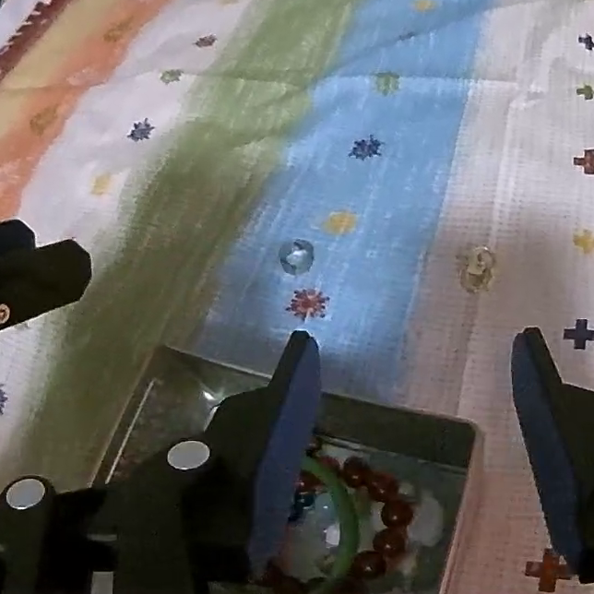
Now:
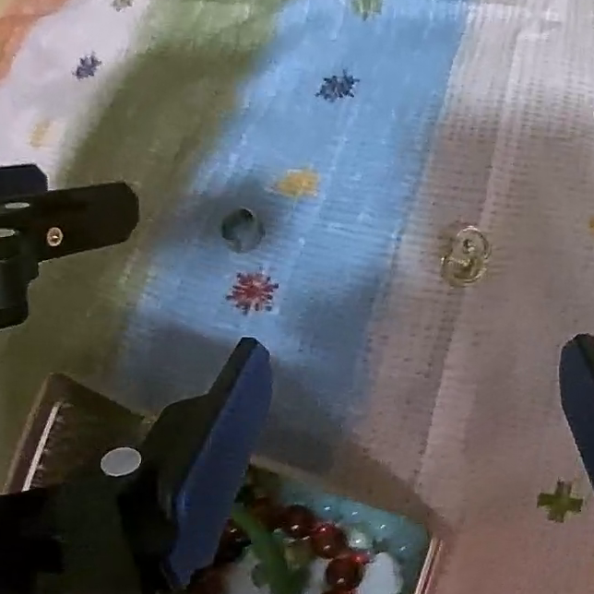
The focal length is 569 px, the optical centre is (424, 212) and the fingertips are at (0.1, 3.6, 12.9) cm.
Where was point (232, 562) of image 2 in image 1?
[305, 511]
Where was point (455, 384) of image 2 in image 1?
[477, 365]
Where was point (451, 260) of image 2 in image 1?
[467, 272]
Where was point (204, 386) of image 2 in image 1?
[267, 378]
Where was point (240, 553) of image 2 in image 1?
[309, 503]
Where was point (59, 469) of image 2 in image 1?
[141, 448]
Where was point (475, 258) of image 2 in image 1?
[486, 270]
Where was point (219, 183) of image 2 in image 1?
[272, 222]
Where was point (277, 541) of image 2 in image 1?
[343, 487]
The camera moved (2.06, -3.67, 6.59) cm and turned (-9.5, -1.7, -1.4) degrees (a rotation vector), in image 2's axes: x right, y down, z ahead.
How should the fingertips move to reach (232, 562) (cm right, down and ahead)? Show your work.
In image 1: (305, 511)
Lens distortion: too large to triangulate
Estimated depth ≈ 17.1 cm
Right of the camera ≈ -7.0 cm
Down from the camera ≈ 12.8 cm
From the fingertips = (right, down, depth) - fingertips = (-7.0, 12.8, 17.1) - (0.1, 3.6, 12.9) = (-7.1, 9.2, 4.2) cm
Between the fingers? no
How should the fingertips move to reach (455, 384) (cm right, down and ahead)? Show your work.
In image 1: (477, 365)
Lens distortion: small
Corrected for the turn = (477, 365) rotated by (9.5, 1.7, 1.4) degrees = (490, 269)
Disparity in y = 269 - 384 = -115 px
Pixels from centre = 269 - 212 = 57 px
Depth = (focal length * move down - pixels from centre * move ahead) / disparity = (569 * (-3.67) - 57 * 6.59) / (-115) = (-2088.23 - 375.63) / (-115) = -2463.86 / (-115) = 21.4 cm
Right of the camera ≈ 1.2 cm
Down from the camera ≈ 6.7 cm
From the fingertips = (right, down, depth) - fingertips = (1.2, 6.7, 21.4) - (0.1, 3.6, 12.9) = (1.1, 3.1, 8.5) cm
Between the fingers? no
